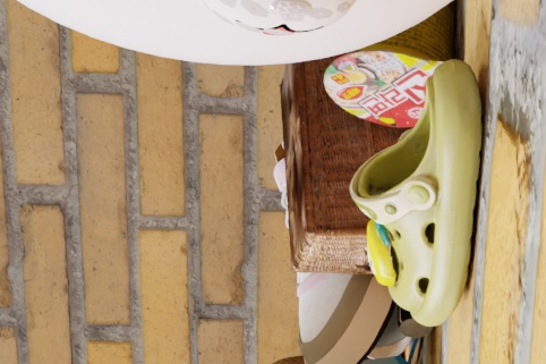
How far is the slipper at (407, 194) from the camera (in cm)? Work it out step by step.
Edges: (450, 60), (422, 326)
Real span across the line of sight: about 17.5 cm
Span in the image = sqrt((450 - 422)^2 + (326 - 60)^2) = 267 px
Focal length: about 1040 px
Distance = focal length * real span / span in the image = 1040 * 17.5 / 267 = 68.2 cm
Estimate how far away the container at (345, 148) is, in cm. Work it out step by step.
Edges: (331, 59), (340, 272)
Real span across the line of sight: about 17.8 cm
Span in the image = sqrt((340 - 331)^2 + (272 - 59)^2) = 213 px
Distance = focal length * real span / span in the image = 1040 * 17.8 / 213 = 86.9 cm
